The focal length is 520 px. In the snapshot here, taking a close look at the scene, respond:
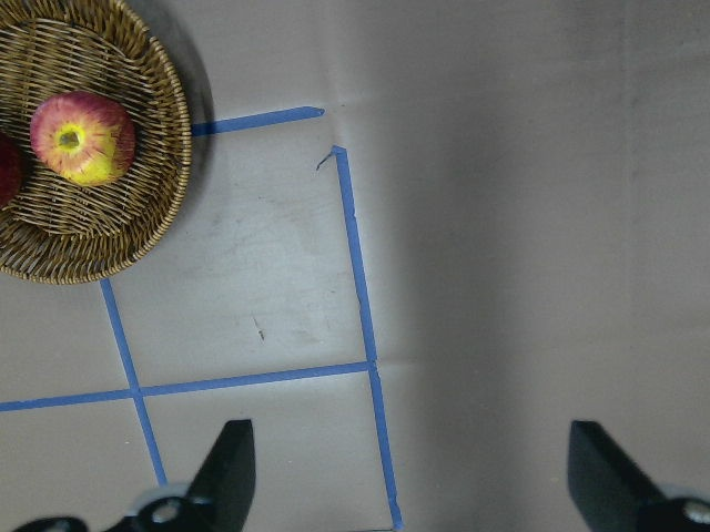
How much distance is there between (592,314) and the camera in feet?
1.547

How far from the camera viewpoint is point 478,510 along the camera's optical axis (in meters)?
0.527

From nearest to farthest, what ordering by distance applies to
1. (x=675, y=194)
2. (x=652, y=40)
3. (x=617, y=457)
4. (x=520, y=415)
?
1. (x=617, y=457)
2. (x=652, y=40)
3. (x=675, y=194)
4. (x=520, y=415)

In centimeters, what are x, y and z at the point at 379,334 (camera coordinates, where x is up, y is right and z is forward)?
(-6.3, 1.4, 47.7)

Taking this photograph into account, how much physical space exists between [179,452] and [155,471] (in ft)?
0.121

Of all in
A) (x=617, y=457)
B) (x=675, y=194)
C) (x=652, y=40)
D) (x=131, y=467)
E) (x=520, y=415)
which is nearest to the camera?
(x=617, y=457)

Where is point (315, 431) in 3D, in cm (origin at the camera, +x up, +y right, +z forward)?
(-16.2, -4.8, 50.7)

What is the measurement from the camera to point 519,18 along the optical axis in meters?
0.398

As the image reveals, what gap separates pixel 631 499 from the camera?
4.09 inches

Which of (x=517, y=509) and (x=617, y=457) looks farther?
(x=517, y=509)

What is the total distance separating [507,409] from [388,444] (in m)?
0.120

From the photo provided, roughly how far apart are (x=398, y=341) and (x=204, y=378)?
19.0cm

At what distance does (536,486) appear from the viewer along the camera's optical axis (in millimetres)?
517

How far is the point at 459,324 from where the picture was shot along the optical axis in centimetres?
47.3

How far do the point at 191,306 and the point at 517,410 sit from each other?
323mm

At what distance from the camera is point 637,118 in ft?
1.371

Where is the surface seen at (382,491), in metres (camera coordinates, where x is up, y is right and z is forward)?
(-0.228, 0.018, 0.523)

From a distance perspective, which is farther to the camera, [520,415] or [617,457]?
[520,415]

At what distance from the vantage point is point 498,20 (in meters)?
0.399

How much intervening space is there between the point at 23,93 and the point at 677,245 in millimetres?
567

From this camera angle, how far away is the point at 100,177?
394mm

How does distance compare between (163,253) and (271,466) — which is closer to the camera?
(163,253)

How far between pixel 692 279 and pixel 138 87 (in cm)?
50.3
